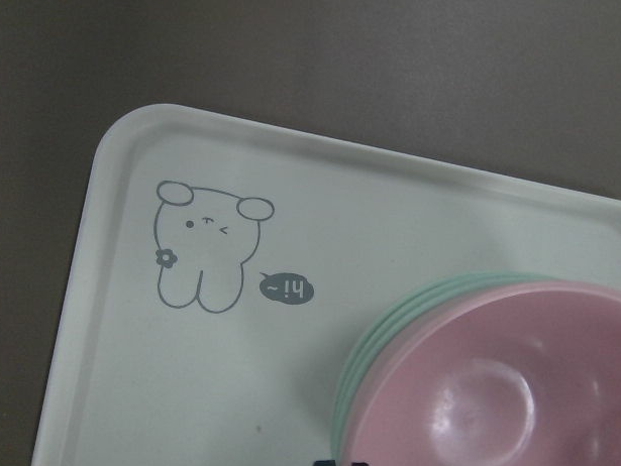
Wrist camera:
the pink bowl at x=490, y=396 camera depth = 21 centimeters
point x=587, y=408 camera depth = 21 centimeters
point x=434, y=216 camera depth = 25 centimeters
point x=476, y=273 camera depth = 25 centimeters
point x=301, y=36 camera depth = 25 centimeters
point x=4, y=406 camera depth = 22 centimeters
